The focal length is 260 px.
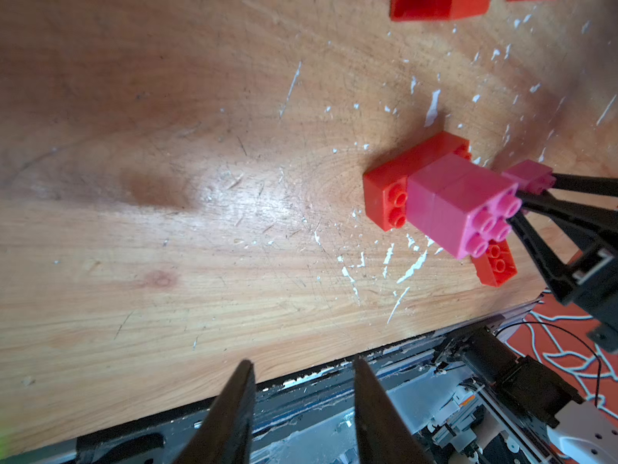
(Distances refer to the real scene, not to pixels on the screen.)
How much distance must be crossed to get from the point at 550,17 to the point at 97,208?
0.260 meters

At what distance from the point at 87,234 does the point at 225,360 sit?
0.123 m

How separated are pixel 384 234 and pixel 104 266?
16.7 cm

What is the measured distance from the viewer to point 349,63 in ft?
0.373

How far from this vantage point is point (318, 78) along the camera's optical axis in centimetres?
11.0

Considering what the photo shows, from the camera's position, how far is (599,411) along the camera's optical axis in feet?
1.231

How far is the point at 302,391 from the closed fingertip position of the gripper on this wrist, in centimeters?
21.3

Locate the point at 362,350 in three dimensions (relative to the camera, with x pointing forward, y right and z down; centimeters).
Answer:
(28.9, 5.7, 12.0)

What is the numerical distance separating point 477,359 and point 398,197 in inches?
18.15

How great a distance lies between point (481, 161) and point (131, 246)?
0.776 ft

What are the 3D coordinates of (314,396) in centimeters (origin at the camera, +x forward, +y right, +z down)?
(30.2, 0.6, 17.6)

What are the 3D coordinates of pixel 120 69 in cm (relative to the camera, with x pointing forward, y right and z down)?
(7.9, -6.0, -4.8)

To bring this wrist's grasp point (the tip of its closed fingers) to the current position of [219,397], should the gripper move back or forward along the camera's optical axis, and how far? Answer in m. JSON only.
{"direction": "back", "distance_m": 0.021}

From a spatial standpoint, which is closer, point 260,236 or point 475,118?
point 260,236

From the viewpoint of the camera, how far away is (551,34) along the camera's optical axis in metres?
0.167

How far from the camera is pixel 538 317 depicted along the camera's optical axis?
65.4 cm

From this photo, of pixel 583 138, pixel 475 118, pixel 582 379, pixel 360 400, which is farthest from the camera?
pixel 582 379

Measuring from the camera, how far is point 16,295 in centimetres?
9.8

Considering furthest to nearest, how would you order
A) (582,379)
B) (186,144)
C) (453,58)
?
1. (582,379)
2. (453,58)
3. (186,144)

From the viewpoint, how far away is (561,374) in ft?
2.067

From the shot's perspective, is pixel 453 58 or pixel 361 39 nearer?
pixel 361 39

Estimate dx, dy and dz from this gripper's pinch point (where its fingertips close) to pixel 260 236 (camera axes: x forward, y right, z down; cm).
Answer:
(4.4, -2.3, -4.6)

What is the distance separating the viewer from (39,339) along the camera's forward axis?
112 mm

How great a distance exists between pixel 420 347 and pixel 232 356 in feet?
1.020

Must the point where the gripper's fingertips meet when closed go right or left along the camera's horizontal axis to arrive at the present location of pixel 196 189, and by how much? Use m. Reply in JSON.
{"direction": "left", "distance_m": 0.046}

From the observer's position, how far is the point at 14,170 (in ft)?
0.260

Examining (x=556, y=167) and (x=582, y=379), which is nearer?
(x=556, y=167)
